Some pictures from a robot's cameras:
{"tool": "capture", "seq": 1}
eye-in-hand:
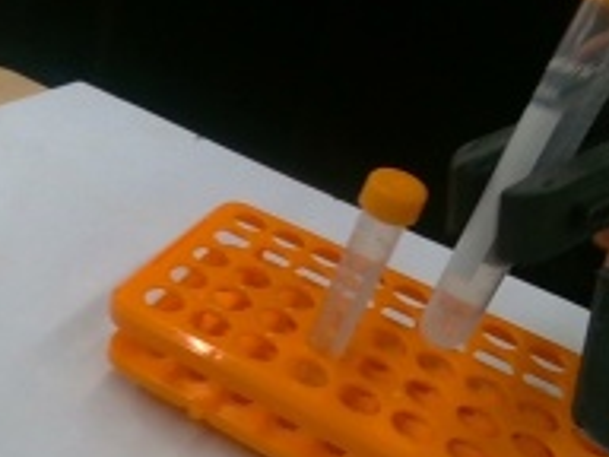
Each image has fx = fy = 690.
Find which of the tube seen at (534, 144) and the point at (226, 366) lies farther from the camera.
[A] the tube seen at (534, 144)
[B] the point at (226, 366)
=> B
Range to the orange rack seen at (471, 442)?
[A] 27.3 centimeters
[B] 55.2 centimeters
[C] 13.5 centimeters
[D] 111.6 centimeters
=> A
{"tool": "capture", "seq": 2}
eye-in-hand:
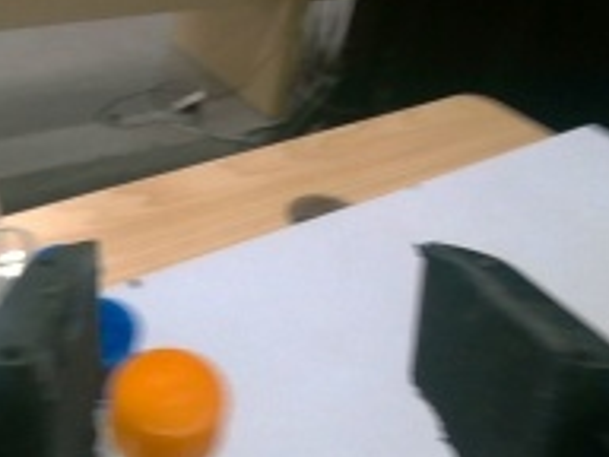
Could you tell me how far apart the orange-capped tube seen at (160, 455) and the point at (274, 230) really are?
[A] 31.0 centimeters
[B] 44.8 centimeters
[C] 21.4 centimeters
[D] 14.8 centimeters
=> A
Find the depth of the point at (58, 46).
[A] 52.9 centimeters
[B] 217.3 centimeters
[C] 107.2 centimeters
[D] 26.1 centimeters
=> B
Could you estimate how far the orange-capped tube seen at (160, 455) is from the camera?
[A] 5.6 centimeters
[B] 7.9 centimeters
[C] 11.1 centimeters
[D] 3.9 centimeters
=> C
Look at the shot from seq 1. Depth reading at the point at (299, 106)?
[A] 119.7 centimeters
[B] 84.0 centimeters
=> A
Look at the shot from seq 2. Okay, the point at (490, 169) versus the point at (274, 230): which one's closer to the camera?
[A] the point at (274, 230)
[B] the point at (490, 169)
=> A
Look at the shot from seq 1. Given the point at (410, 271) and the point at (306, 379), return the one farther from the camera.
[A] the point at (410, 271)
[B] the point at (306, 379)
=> A
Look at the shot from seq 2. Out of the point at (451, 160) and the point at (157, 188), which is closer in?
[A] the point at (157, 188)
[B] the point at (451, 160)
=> A
